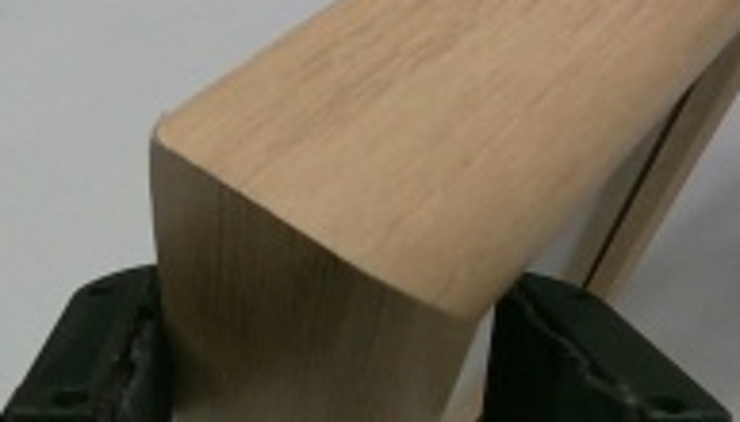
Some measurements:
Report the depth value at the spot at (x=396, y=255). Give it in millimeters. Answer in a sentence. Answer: The spot at (x=396, y=255) lies at roughly 69 mm from the camera.
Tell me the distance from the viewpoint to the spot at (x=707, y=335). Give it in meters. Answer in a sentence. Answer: The camera sees the spot at (x=707, y=335) at a depth of 0.222 m.
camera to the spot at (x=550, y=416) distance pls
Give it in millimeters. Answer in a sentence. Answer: Looking through the camera, the spot at (x=550, y=416) is about 86 mm away.
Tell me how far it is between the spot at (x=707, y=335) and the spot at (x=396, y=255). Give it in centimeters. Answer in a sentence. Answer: The Euclidean distance from the spot at (x=707, y=335) to the spot at (x=396, y=255) measures 17.5 cm.
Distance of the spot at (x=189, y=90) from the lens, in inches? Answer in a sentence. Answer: The estimated depth of the spot at (x=189, y=90) from the camera is 11.1 in.
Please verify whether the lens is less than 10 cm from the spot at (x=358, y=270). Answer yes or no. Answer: yes
